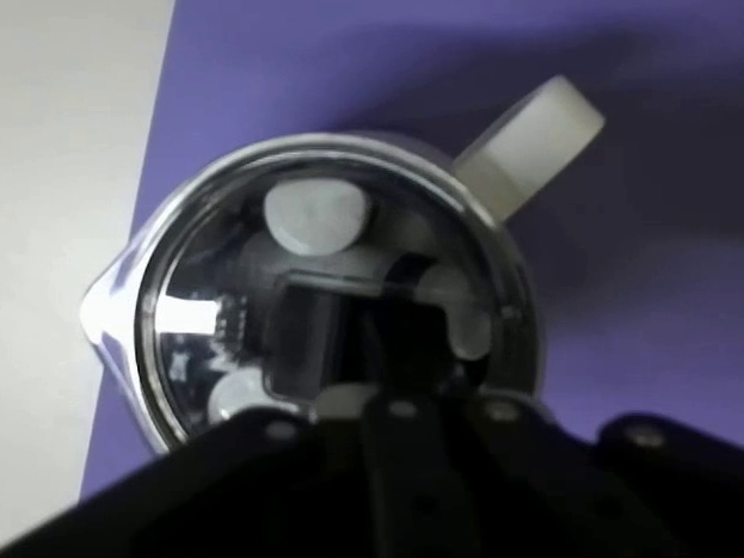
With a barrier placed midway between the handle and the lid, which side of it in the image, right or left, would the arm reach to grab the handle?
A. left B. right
B

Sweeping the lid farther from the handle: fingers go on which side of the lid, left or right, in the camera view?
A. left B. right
B

